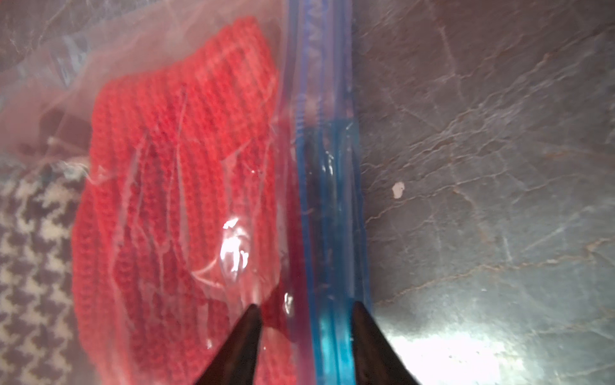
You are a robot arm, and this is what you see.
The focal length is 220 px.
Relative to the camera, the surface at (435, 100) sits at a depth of 10.1 cm.
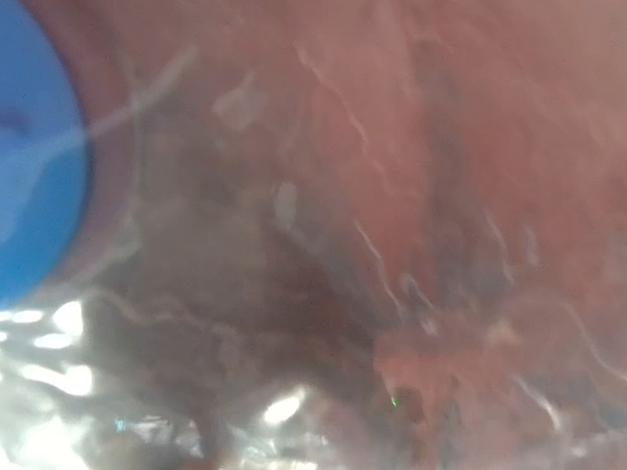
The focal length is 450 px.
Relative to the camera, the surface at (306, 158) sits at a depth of 9.2 cm.
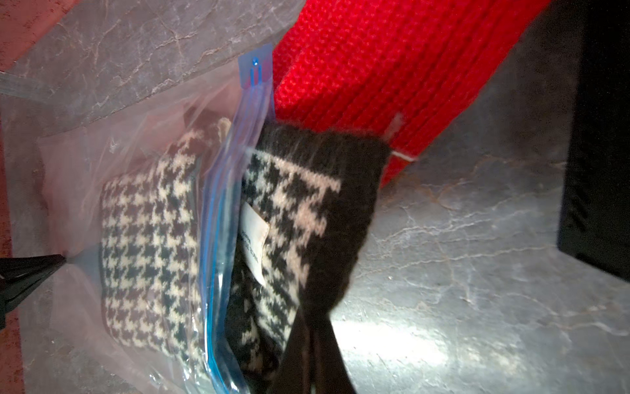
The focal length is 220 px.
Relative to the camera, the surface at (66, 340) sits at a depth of 35.4 cm.
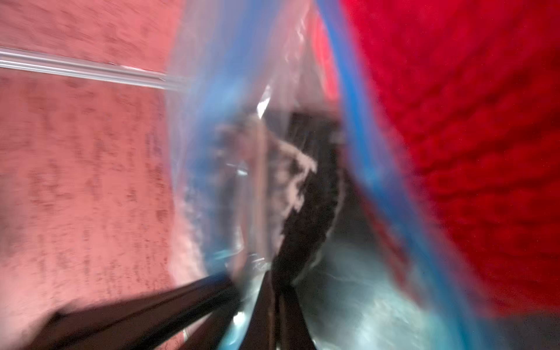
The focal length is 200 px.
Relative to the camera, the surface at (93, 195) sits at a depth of 57.5 cm.
